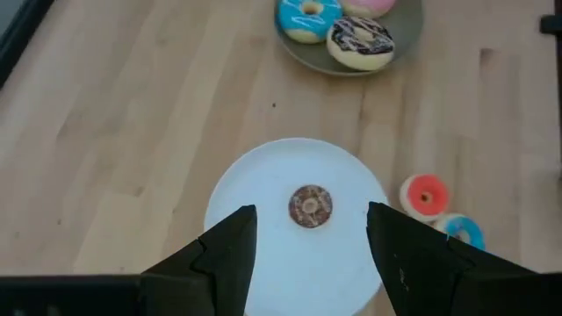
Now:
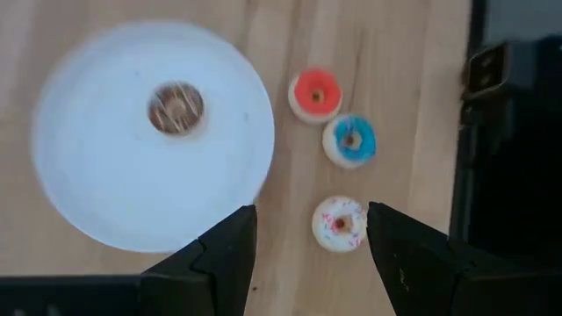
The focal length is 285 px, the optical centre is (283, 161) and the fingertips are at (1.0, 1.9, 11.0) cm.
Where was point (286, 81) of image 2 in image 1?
[396, 182]
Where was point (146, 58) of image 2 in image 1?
[286, 165]
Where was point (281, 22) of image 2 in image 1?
[389, 133]
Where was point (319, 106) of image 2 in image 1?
[428, 206]
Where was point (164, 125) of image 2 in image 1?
[301, 219]
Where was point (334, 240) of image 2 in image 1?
out of view
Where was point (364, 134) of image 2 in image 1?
[472, 233]
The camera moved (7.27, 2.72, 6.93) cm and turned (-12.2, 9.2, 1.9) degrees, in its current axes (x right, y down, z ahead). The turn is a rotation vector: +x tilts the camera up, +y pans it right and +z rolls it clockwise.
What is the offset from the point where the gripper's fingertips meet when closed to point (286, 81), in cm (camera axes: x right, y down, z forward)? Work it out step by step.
In image 1: (396, 182)
Lens distortion: small
Corrected for the turn = (396, 182) rotated by (12.2, -9.2, -1.9) degrees = (346, 118)
Parallax in x = 346 - 286 = 60 px
Pixels from centre = 346 - 283 = 63 px
Depth = (focal length × move right - pixels from centre × move ahead) / parallax = (285 × 7.27 - 63 × 6.93) / 60 = (2071.95 - 436.59) / 60 = 1635.36 / 60 = 27.3 cm
Right of the camera = (x - centre x) × depth / focal length = (286 - 283) × 27.3 / 285 = 0.3 cm
Down from the camera = (y - centre y) × depth / focal length = (81 - 161) × 27.3 / 285 = -7.7 cm
Offset = (right, down, depth) - fingertips = (0.3, -7.7, 27.3) - (1.0, 1.9, 11.0) = (-0.7, -9.6, 16.3) cm
Between the fingers? no
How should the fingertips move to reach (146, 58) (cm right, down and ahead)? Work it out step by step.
In image 1: (286, 165)
Lens distortion: small
Corrected for the turn = (286, 165) rotated by (12.2, -9.2, -1.9) degrees = (238, 104)
Parallax in x = 238 - 146 = 92 px
Pixels from centre = 238 - 283 = -45 px
Depth = (focal length × move right - pixels from centre × move ahead) / parallax = (285 × 7.27 - (-45) × 6.93) / 92 = (2071.95 - (-311.85)) / 92 = 2383.8 / 92 = 25.9 cm
Right of the camera ≈ -12.6 cm
Down from the camera ≈ -9.4 cm
Offset = (right, down, depth) - fingertips = (-12.6, -9.4, 25.9) - (1.0, 1.9, 11.0) = (-13.6, -11.3, 14.9) cm
Between the fingers? no
